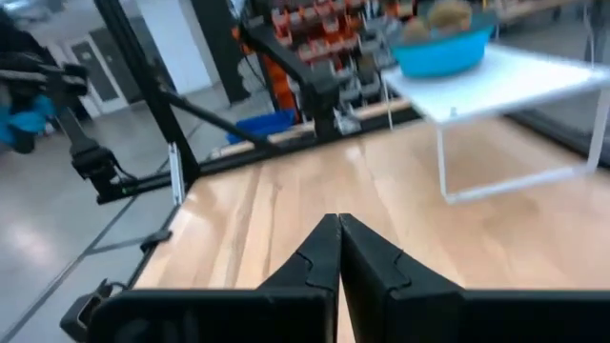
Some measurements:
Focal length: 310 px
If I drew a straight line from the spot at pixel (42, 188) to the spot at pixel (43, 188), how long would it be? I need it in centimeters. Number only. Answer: 1.2
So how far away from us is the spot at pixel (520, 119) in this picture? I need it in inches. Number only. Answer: 23.2
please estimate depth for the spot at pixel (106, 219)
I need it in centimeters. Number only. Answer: 268.3
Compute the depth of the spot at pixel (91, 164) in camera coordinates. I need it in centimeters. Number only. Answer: 76.2
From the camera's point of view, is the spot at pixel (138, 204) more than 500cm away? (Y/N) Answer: N
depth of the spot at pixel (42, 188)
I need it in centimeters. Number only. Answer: 393.9
